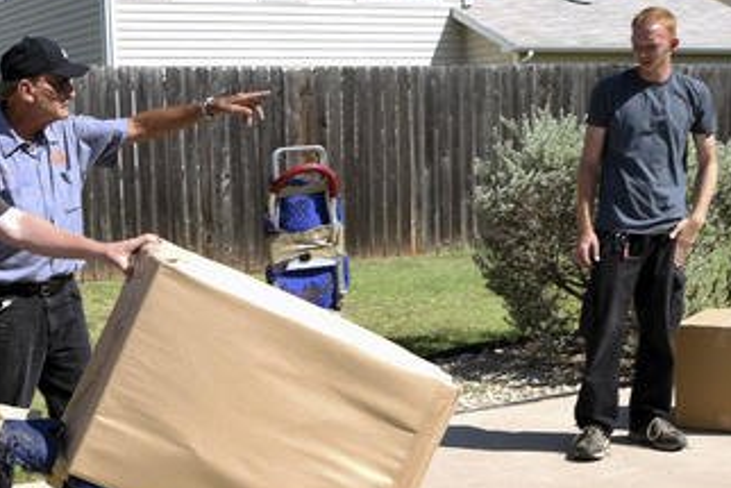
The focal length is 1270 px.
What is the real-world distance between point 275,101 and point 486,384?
7385mm

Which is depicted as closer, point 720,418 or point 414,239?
point 720,418

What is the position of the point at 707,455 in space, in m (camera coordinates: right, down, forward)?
(1.54, 0.96, 5.82)

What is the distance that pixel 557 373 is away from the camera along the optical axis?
7855 millimetres

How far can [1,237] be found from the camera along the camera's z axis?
399 cm

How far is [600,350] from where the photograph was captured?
19.1 feet

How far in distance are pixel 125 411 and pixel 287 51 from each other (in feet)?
64.2

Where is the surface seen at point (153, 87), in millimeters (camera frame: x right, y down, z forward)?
(-2315, -1706, 13862)

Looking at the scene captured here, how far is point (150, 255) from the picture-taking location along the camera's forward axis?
345 cm

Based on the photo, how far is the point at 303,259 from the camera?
635 centimetres

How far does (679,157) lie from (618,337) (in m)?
0.87

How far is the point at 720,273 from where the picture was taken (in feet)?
25.4

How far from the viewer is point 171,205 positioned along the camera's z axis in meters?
14.1

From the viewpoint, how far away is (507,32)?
76.3 ft

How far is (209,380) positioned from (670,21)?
3301 mm

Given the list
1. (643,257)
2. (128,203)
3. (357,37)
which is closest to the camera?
(643,257)

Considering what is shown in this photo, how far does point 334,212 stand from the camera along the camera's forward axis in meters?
6.30

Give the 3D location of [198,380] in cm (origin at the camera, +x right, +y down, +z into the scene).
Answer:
(-45, 36, 339)

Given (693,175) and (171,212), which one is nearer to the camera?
(693,175)

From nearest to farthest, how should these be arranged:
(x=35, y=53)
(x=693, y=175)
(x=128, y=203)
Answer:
(x=35, y=53) → (x=693, y=175) → (x=128, y=203)

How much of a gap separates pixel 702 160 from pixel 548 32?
1822 centimetres

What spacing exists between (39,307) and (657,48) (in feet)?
9.72

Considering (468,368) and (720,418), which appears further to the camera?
(468,368)
